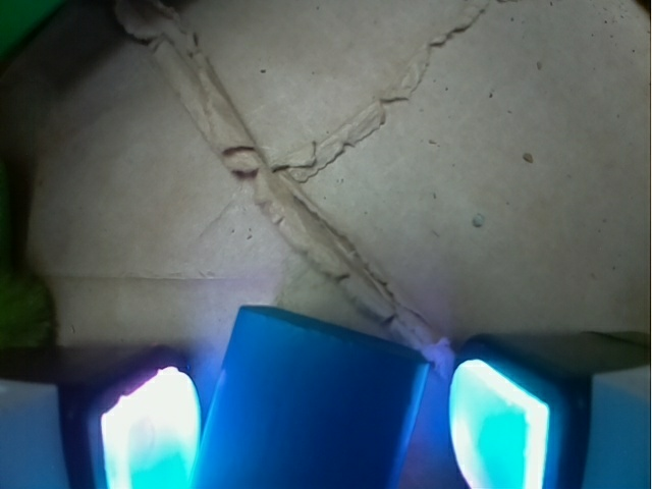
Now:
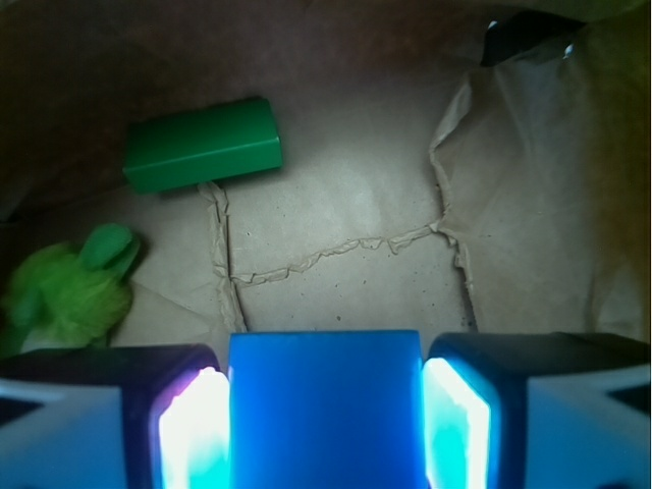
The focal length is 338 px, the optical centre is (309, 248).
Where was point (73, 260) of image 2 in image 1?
out of view
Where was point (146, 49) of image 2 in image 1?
out of view
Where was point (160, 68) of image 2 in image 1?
out of view
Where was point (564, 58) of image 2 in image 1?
out of view
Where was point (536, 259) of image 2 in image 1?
out of view
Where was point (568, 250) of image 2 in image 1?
out of view
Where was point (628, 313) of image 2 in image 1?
out of view
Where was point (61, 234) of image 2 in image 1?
out of view
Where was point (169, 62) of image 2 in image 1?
out of view
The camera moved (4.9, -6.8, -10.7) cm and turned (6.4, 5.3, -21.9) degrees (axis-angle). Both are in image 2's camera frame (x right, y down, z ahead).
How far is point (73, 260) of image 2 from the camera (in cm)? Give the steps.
In image 1: out of view, so can't triangulate
Estimated depth ≈ 12.8 cm
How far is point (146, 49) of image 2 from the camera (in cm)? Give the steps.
In image 1: out of view, so can't triangulate
Estimated depth ≈ 11.1 cm
